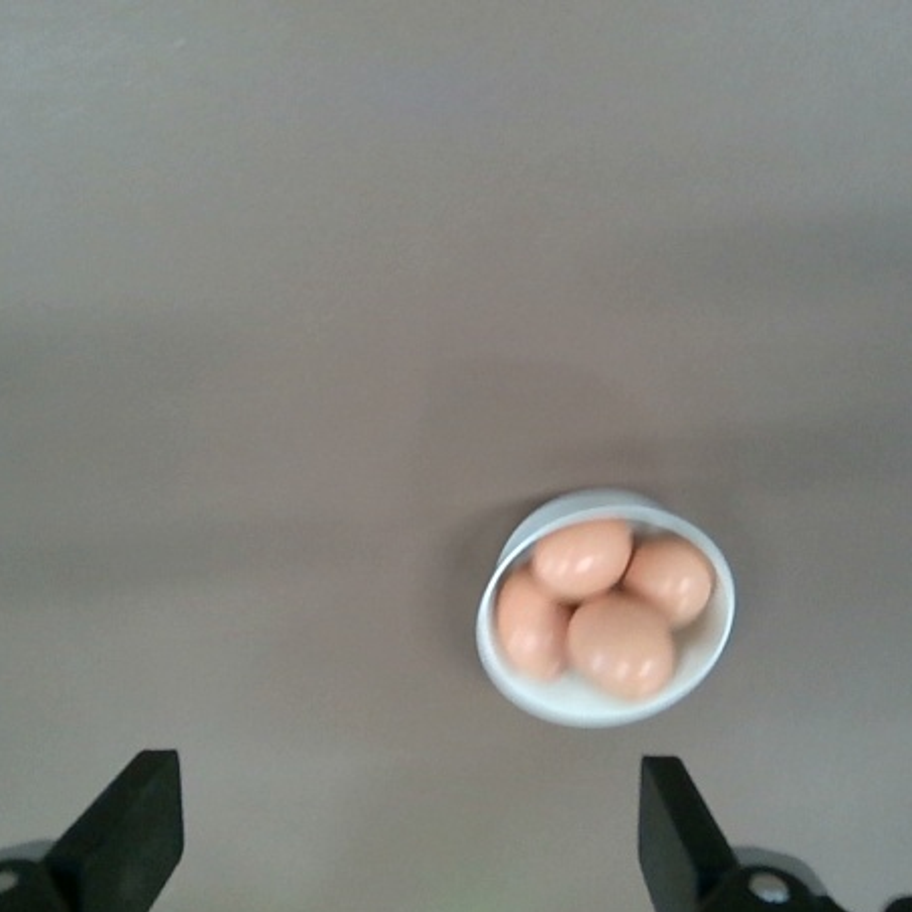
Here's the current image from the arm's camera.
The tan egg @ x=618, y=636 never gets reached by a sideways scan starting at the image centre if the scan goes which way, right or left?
left
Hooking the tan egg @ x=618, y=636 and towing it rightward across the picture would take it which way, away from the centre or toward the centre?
away from the centre
